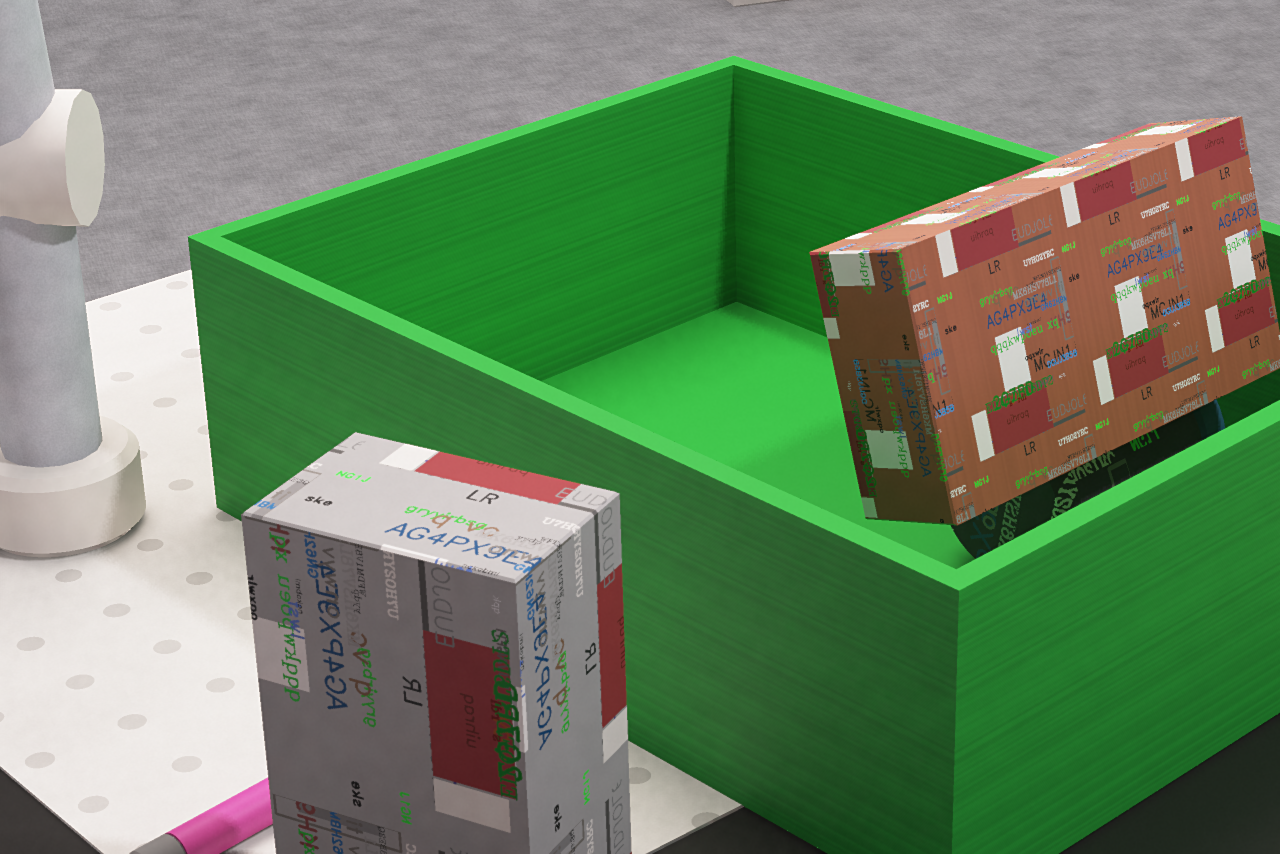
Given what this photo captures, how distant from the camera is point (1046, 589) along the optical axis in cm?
84.8

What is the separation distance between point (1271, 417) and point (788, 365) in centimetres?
35.5

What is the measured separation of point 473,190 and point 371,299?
0.066m

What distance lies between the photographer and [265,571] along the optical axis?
2.609ft

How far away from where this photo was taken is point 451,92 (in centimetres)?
421.3

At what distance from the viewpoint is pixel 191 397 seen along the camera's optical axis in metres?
1.232

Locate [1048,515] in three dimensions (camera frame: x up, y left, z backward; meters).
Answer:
(-0.033, -0.151, -1.020)

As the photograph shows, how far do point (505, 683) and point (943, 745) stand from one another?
0.503 ft

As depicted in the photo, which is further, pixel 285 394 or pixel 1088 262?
pixel 285 394

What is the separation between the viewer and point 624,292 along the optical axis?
4.099ft

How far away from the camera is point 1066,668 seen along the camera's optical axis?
870mm

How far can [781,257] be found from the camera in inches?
50.00

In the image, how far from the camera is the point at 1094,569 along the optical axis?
863 mm

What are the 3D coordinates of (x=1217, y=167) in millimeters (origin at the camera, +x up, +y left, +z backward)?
(95, -211, -1011)

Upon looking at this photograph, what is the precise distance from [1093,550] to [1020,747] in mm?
66

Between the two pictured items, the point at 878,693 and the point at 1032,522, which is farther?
the point at 1032,522

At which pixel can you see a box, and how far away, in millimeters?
[1047, 318], 953 millimeters

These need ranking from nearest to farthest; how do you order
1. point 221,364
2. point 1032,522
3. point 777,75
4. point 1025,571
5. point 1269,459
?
point 1025,571 → point 1269,459 → point 1032,522 → point 221,364 → point 777,75
